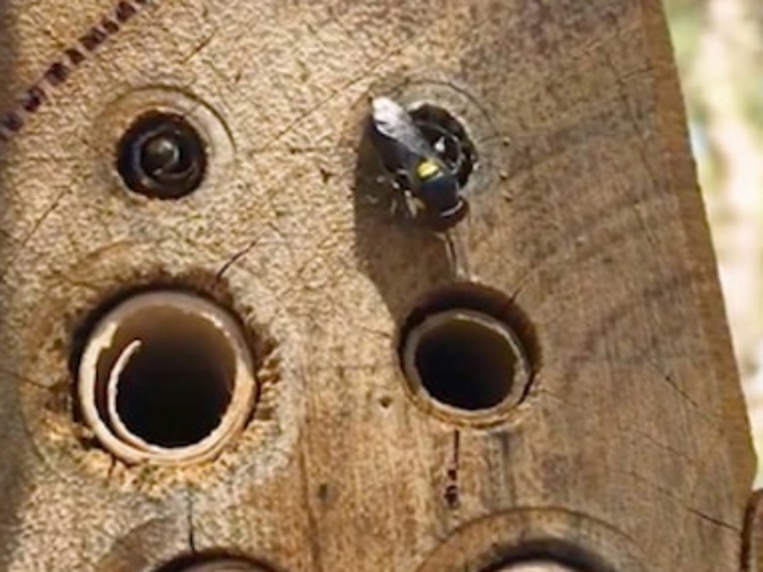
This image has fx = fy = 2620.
Edge to edge, the hollow tube in hole at (167,379) spans 10 mm.
The distance between the lens and the black bee at (417,165) is 144 mm.
The straight-line distance between the hollow tube in hole at (167,379) and the black bee at (417,165) is 22 mm.
